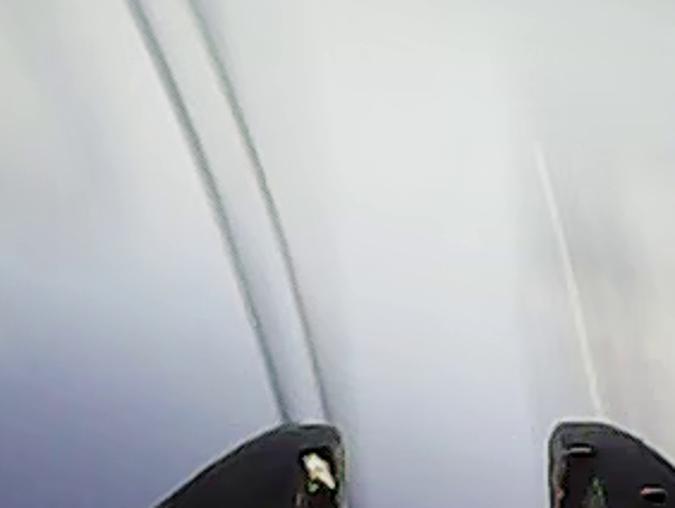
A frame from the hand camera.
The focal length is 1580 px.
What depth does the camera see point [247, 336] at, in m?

0.310

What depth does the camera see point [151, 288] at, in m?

0.312

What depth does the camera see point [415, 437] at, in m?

0.309

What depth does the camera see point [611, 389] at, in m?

0.289

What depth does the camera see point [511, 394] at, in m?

0.297

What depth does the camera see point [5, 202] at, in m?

0.312

